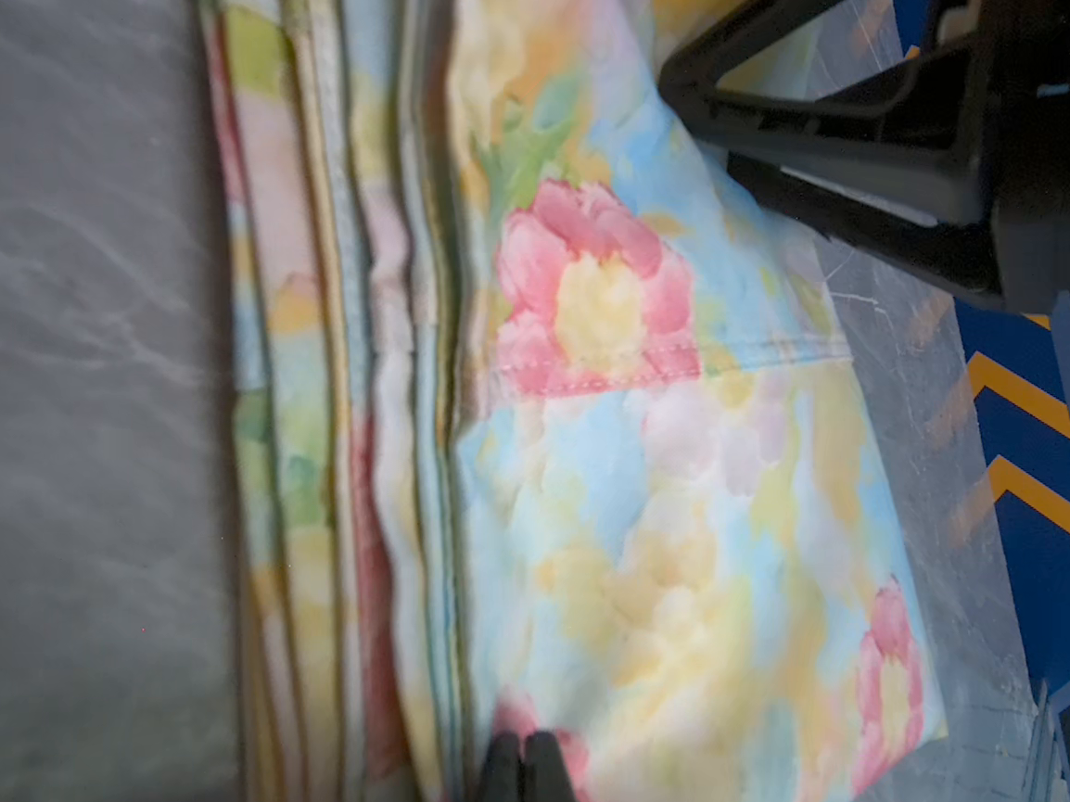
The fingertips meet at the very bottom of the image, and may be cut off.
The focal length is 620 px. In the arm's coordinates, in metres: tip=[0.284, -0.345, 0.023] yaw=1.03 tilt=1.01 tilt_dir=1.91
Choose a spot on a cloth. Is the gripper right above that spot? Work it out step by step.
Cloth: pixel (569, 505)
Where the gripper would land: (474, 759)
Error right in the picture ≈ 0.011 m
Error up in the picture ≈ 0.038 m
Picture right, in the arm's axes = (cos(yaw), sin(yaw)) = (cos(1.03), sin(1.03)) = (0.515, 0.857)
Picture up, in the arm's axes = (-sin(yaw), cos(yaw)) = (-0.857, 0.515)
Move = error right · picture right + error up · picture up = 0.011 · (0.515, 0.857) + 0.038 · (-0.857, 0.515) = (-0.027, 0.029) m
Goal = tip + move = (0.284, -0.345) + (-0.027, 0.029) = (0.257, -0.316) m
Length of the move = √((-0.027)² + 0.029²) = 0.040 m
Lined up (within 0.02 m)? 0.040 ≥ 0.02, so no
